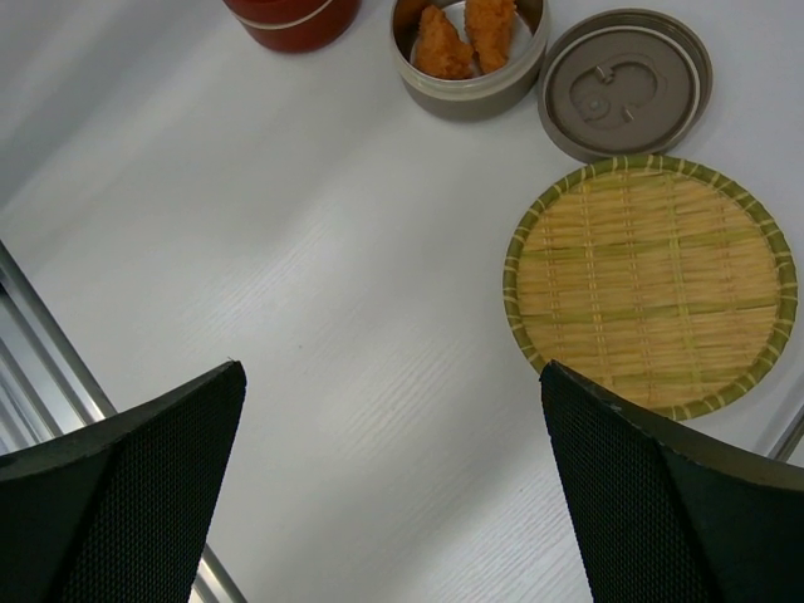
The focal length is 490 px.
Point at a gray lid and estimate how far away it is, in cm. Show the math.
Position in the image: (626, 76)
Endpoints: (539, 94), (711, 72)
Apparent span = √((711 − 539)² + (94 − 72)²) = 173 px
True span ≈ 11.7 cm
Distance from the camera = focal length × true span ÷ apparent span = 490 × 11.7 ÷ 173 = 33.1 cm
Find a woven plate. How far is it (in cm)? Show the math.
Position in the image: (648, 279)
Endpoints: (516, 230), (790, 328)
Apparent span = √((790 − 516)² + (328 − 230)²) = 291 px
True span ≈ 17.8 cm
Distance from the camera = focal length × true span ÷ apparent span = 490 × 17.8 ÷ 291 = 30.0 cm
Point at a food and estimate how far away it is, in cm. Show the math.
Position in the image: (442, 53)
Endpoints: (418, 39), (471, 47)
Apparent span = √((471 − 418)² + (47 − 39)²) = 54 px
True span ≈ 4.1 cm
Distance from the camera = focal length × true span ÷ apparent span = 490 × 4.1 ÷ 54 = 37.2 cm
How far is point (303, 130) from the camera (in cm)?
41.8
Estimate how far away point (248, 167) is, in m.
0.42
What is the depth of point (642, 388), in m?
0.31
